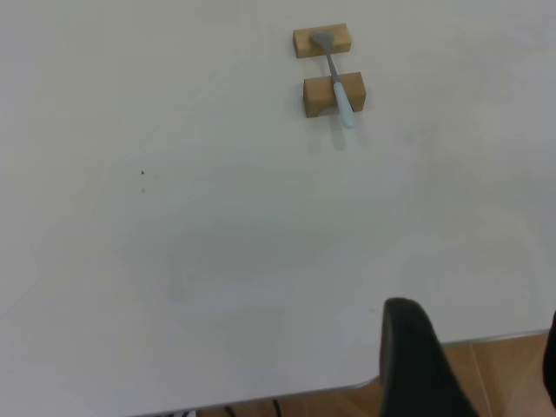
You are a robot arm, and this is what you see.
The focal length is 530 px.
- farther from lens, the spot at [379, 153] or the spot at [183, 346]: the spot at [379, 153]
- d(the spot at [323, 154], the spot at [379, 153]): 57 mm
- range to the spot at [335, 232]: 506 mm
- the spot at [323, 154] camera range: 546 mm
- nearest pick (the spot at [253, 208], the spot at [216, 28]): the spot at [253, 208]
- distance from camera to the spot at [440, 75]: 591 mm
- range the spot at [216, 28] to the spot at [440, 75]: 261 mm
